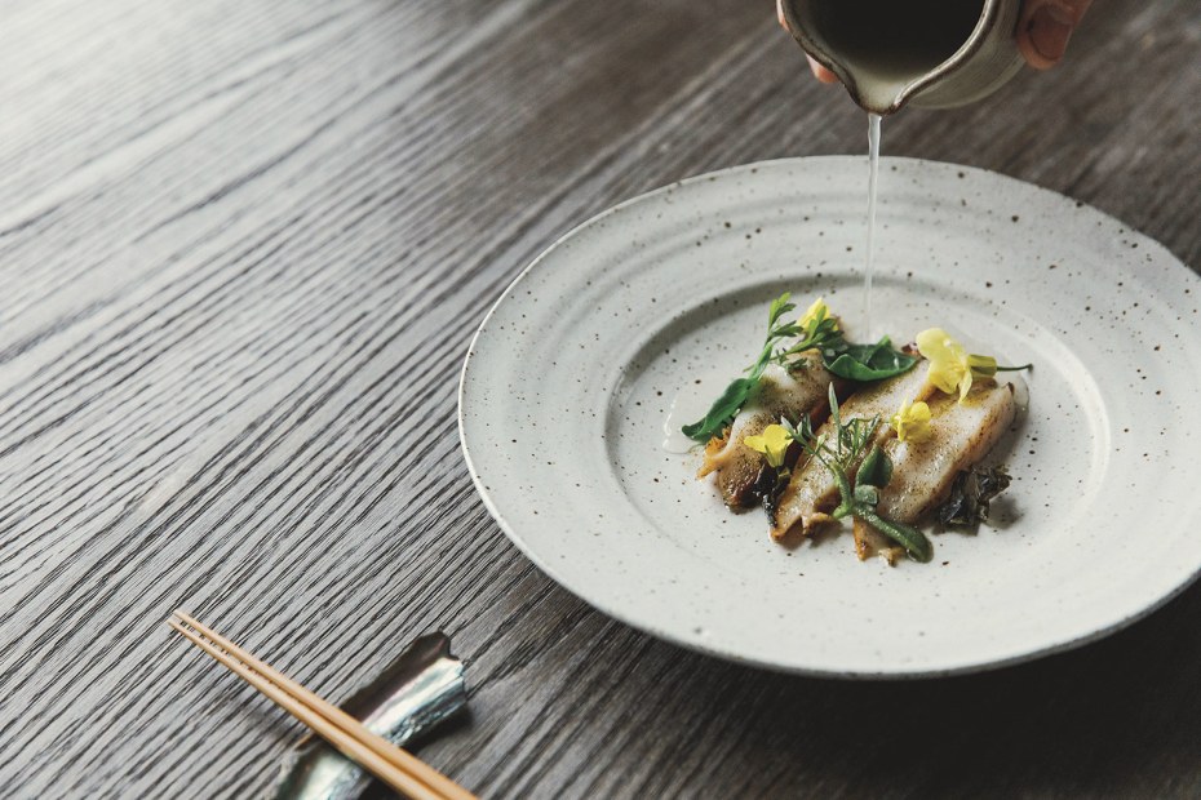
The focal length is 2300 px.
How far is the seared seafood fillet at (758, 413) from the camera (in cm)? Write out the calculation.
Edges: (817, 354), (717, 495)
Real span ≈ 6.8 cm
Span in pixels = √((817 - 717)² + (495 - 354)²) = 173 px
Distance = focal length · real span / span in pixels = 2300 · 6.8 / 173 = 90.4 cm
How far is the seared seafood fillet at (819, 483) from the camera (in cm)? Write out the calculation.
Edges: (922, 360), (780, 542)
Real span ≈ 8.9 cm
Span in pixels = √((922 - 780)² + (542 - 360)²) = 231 px
Distance = focal length · real span / span in pixels = 2300 · 8.9 / 231 = 88.6 cm
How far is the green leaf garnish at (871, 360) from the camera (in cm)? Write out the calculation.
Edges: (825, 367), (919, 356)
Real span ≈ 3.8 cm
Span in pixels = √((919 - 825)² + (367 - 356)²) = 95 px
Distance = focal length · real span / span in pixels = 2300 · 3.8 / 95 = 92.0 cm
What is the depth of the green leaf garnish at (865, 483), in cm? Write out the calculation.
Edges: (833, 388), (912, 559)
Real span ≈ 7.2 cm
Span in pixels = √((912 - 833)² + (559 - 388)²) = 188 px
Distance = focal length · real span / span in pixels = 2300 · 7.2 / 188 = 88.1 cm
